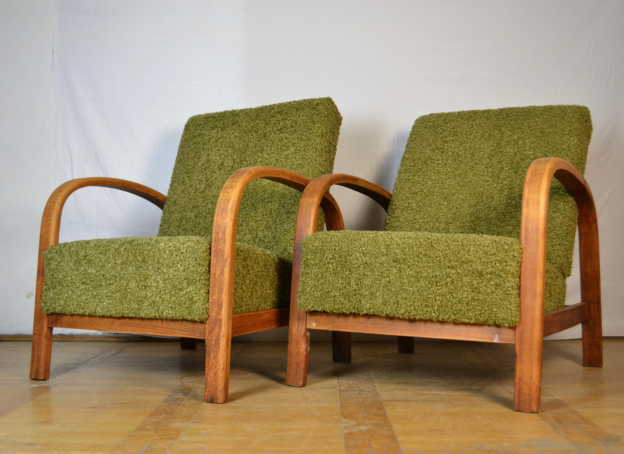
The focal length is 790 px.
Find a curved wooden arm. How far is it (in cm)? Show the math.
Location: (538, 275)
Endpoints: (536, 410), (562, 159)
Size in the image = √((562 - 536)² + (410 - 159)²) = 252 px
Actual size ≈ 60.7 cm
Distance from the camera = focal length × actual size / size in the image = 790 × 60.7 / 252 = 190.3 cm
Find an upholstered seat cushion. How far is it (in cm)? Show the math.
Location: (418, 276)
Endpoints: (302, 268), (564, 284)
Size in the image = √((564 - 302)² + (284 - 268)²) = 262 px
Actual size ≈ 64.8 cm
Distance from the camera = focal length × actual size / size in the image = 790 × 64.8 / 262 = 195.4 cm
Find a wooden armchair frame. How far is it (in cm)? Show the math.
Location: (479, 333)
Endpoints: (291, 303), (598, 275)
Size in the image = √((598 - 291)² + (303 - 275)²) = 308 px
Actual size ≈ 78.8 cm
Distance from the camera = focal length × actual size / size in the image = 790 × 78.8 / 308 = 202.1 cm
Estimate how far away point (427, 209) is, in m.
2.551
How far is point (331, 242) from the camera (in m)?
2.029
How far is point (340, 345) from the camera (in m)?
2.545
